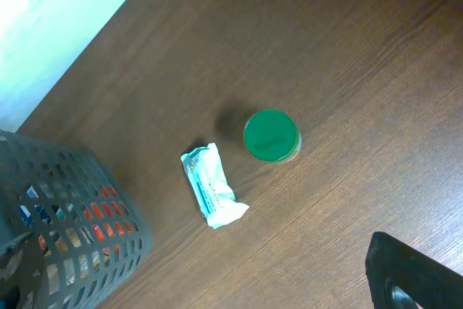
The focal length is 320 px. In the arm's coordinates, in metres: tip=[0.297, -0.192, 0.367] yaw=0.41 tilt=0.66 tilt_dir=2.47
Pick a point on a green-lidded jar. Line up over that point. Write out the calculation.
Green-lidded jar: at (271, 136)
Spot straight below the gripper: (299, 194)
Offset right in the picture: about -0.026 m
Offset up in the picture: about 0.073 m
Picture right, in the arm's axes = (cos(yaw), sin(yaw)) = (cos(0.41), sin(0.41)) = (0.917, 0.399)
Picture up, in the arm's axes = (-sin(yaw), cos(yaw)) = (-0.399, 0.917)
Move = offset right * picture right + offset up * picture up = -0.026 * (0.917, 0.399) + 0.073 * (-0.399, 0.917) = (-0.053, 0.057) m
Goal = tip + move = (0.297, -0.192) + (-0.053, 0.057) = (0.244, -0.135) m
Distance to move = sqrt((-0.053)^2 + 0.057^2) = 0.078 m
Lined up before moving (within 0.02 m)? 0.078 >= 0.02, so no
